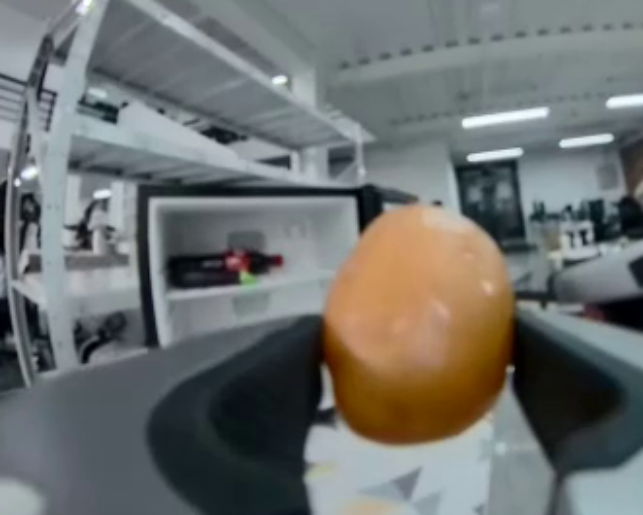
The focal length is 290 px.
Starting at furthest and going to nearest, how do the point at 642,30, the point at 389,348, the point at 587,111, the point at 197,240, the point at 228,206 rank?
the point at 587,111 → the point at 642,30 → the point at 197,240 → the point at 228,206 → the point at 389,348

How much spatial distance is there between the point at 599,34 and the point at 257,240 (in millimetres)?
3440

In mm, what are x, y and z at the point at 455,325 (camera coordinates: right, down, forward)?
(35, 20, 75)

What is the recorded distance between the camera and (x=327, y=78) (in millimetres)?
2788

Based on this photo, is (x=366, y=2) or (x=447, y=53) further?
(x=447, y=53)

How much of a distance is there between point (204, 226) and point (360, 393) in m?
0.665

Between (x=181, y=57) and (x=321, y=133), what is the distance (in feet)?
3.854

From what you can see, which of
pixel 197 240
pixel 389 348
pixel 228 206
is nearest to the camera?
pixel 389 348

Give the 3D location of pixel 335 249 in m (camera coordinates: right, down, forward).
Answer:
(0.030, -0.017, 0.690)

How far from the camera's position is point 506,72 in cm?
246.3

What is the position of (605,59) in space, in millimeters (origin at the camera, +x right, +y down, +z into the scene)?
(3171, -2127, 1756)

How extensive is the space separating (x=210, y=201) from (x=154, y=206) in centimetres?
9.0

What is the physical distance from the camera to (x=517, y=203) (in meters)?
4.187

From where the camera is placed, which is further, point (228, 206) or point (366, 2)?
point (366, 2)

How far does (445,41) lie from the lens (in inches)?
81.66

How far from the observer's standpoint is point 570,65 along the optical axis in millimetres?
2051

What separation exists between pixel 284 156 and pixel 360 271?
4477 millimetres

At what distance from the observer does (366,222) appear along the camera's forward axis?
0.592 meters

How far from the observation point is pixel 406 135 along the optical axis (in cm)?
430.5

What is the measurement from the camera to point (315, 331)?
3.81 inches

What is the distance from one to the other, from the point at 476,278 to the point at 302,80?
9.287ft

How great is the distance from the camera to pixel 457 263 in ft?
0.264

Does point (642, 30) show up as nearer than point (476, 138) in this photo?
Yes
